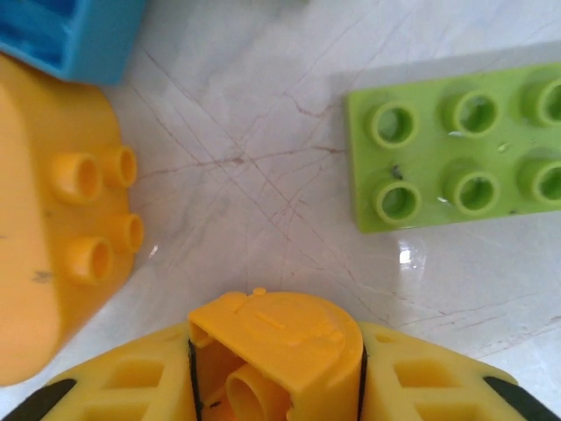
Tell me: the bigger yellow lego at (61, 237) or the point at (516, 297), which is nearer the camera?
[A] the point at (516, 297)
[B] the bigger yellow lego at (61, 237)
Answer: B
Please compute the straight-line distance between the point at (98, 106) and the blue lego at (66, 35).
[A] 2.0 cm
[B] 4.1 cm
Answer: A
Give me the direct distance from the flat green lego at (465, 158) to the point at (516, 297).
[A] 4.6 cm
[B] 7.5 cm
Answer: A
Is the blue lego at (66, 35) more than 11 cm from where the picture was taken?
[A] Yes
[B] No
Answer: B
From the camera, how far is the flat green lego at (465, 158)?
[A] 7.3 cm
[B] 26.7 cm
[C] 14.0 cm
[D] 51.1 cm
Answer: A
